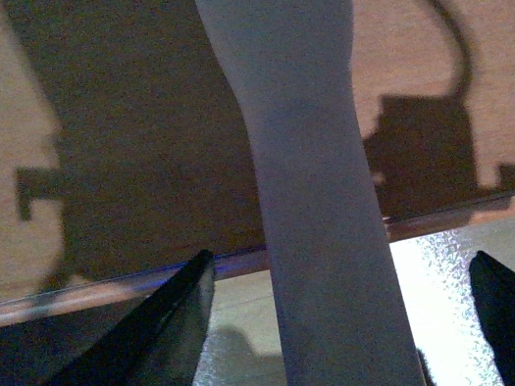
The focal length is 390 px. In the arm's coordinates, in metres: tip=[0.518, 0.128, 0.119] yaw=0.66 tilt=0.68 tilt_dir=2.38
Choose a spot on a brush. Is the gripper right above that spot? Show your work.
Brush: pixel (308, 183)
Where the gripper would land: (338, 265)
Offset right in the image ≈ -0.007 m
Offset up in the image ≈ 0.020 m
Image right, in the arm's axes = (cos(yaw), sin(yaw)) = (cos(0.66), sin(0.66)) = (0.790, 0.613)
Image up, in the arm's axes = (-sin(yaw), cos(yaw)) = (-0.613, 0.790)
Move = offset right × image right + offset up × image up = -0.007 × (0.790, 0.613) + 0.020 × (-0.613, 0.790) = (-0.018, 0.012) m
Goal = tip + move = (0.518, 0.128) + (-0.018, 0.012) = (0.500, 0.140) m
Distance to move = √((-0.018)² + 0.012²) = 0.022 m
Lined up (within 0.02 m)? 0.022 ≥ 0.02, so no
